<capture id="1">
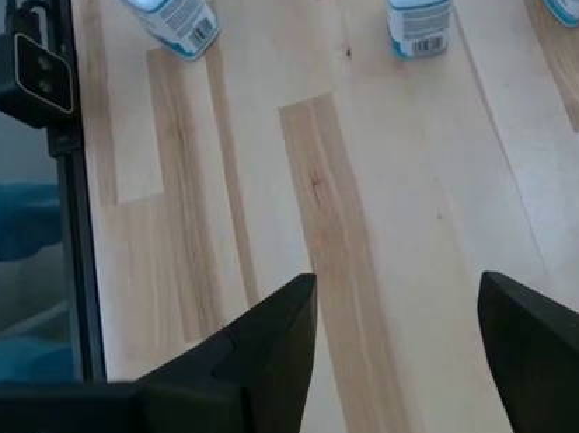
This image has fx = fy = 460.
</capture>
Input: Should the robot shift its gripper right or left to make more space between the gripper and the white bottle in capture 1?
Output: left
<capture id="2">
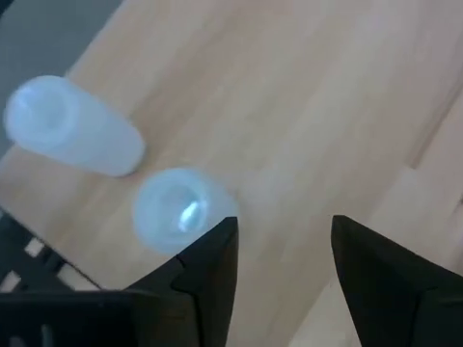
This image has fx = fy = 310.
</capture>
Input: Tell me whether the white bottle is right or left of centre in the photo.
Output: left
